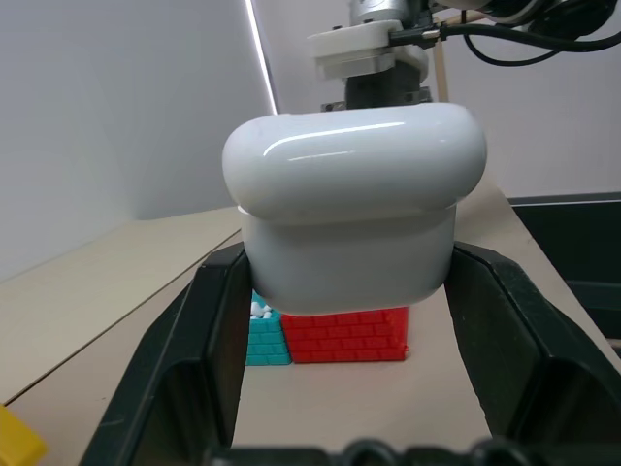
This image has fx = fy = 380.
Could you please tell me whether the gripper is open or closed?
The gripper is partly open, with its fingers around a white object.
Estimate the camera's range to the white case seen at [354, 204].
about 7.2 cm
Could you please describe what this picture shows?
A gripper with dark fingers holds a glossy white, rounded object above a pale surface, with a red brick-patterned item and a teal one behind it.
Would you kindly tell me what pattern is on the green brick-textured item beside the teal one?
It's red, not green, with a brick pattern.
Is it the case that pixel [315, 284] is closer to the camera than pixel [550, 326]? (Y/N)
N
